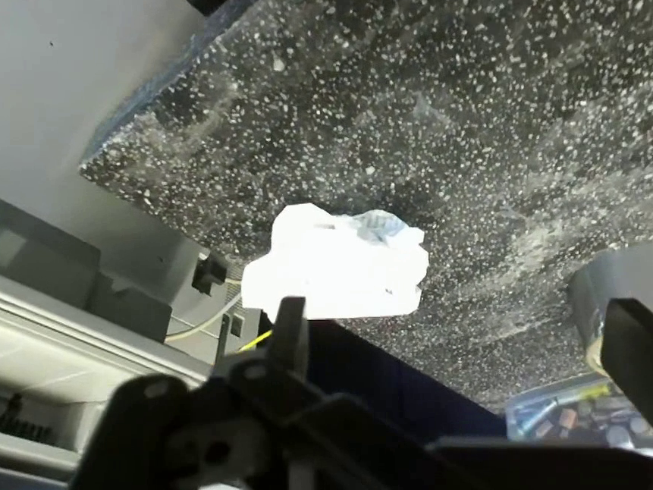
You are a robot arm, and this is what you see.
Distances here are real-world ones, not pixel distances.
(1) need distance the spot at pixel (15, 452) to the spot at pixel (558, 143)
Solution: 19.7 inches
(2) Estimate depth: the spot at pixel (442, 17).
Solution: 8.4 inches
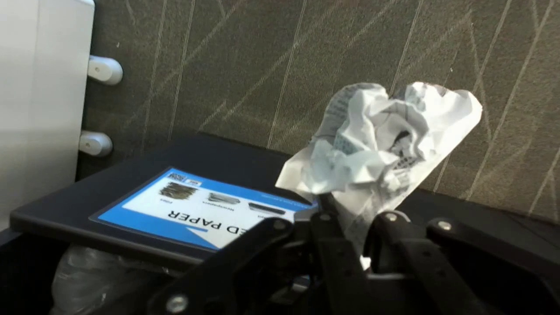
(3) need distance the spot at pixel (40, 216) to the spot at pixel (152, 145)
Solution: 27.4 inches
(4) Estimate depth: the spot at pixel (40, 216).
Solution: 13.0 inches
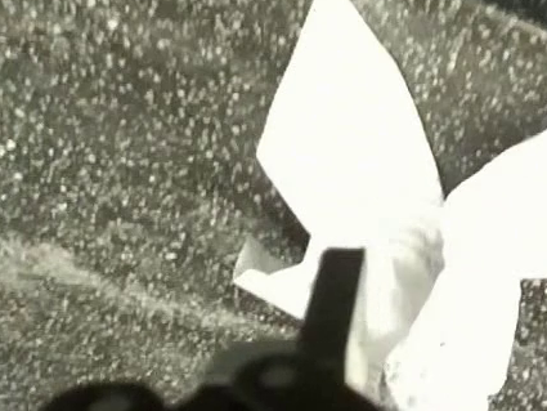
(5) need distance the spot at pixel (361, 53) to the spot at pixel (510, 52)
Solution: 2.0 inches
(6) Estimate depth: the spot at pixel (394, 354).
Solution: 13.0 inches
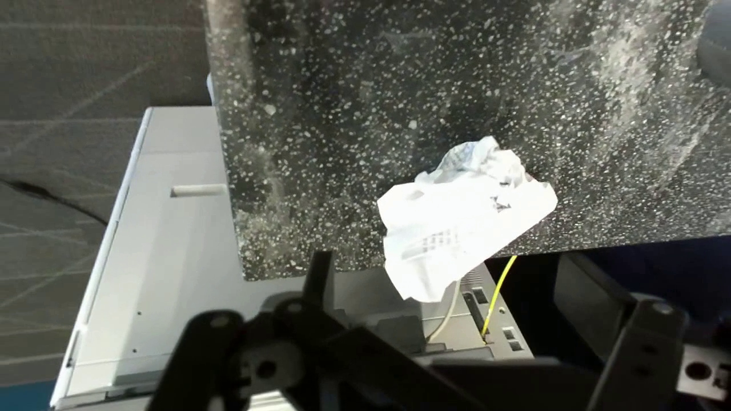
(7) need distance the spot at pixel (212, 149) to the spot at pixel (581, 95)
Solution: 32.1 inches
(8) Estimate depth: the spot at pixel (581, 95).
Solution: 9.0 inches
